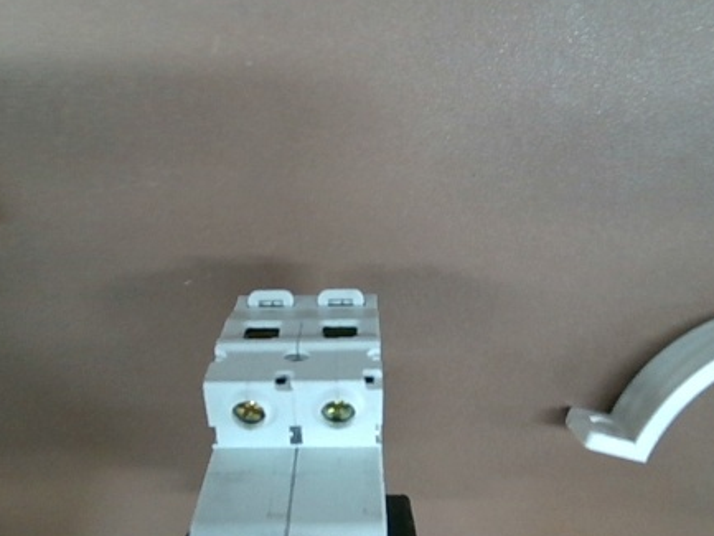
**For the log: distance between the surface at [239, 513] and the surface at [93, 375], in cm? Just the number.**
11.6

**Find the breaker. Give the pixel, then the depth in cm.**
[291, 520], 11.5 centimetres

